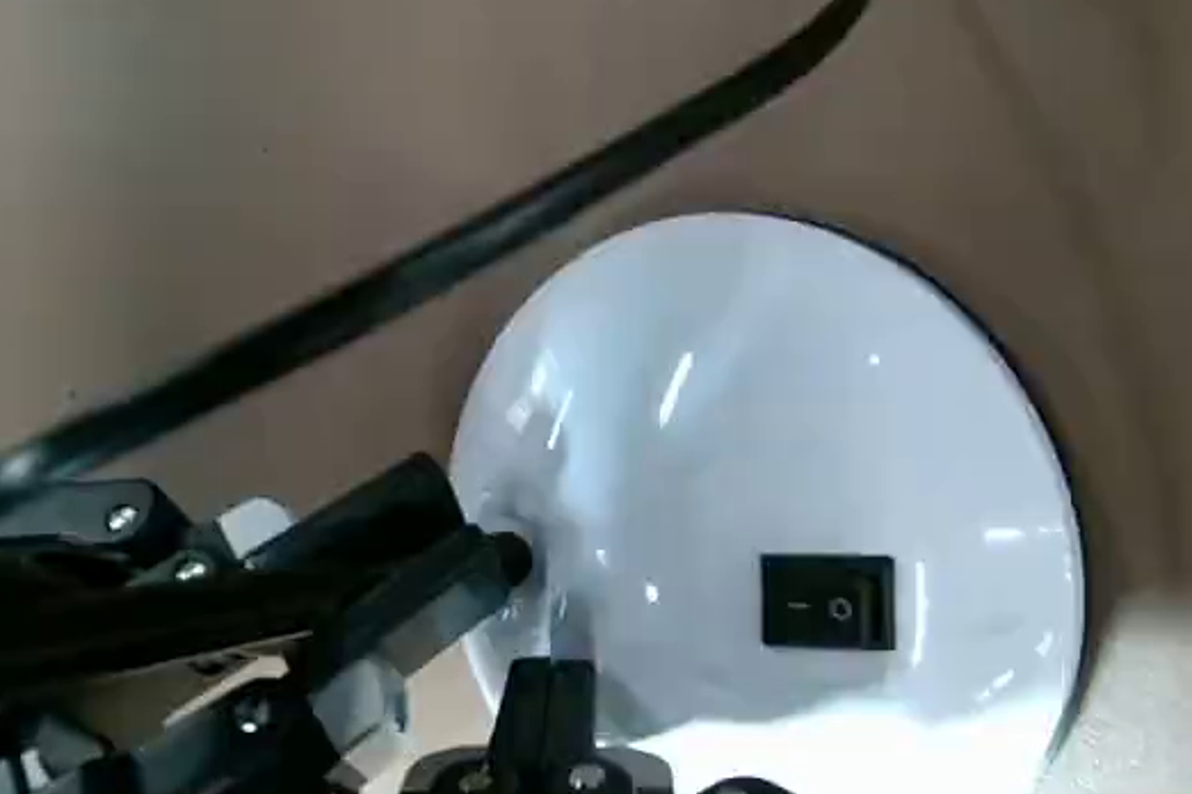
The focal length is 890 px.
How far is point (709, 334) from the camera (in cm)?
17.8
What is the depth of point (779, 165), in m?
0.181
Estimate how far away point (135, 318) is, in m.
0.310
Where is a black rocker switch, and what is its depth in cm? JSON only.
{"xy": [827, 601], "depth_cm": 16.4}
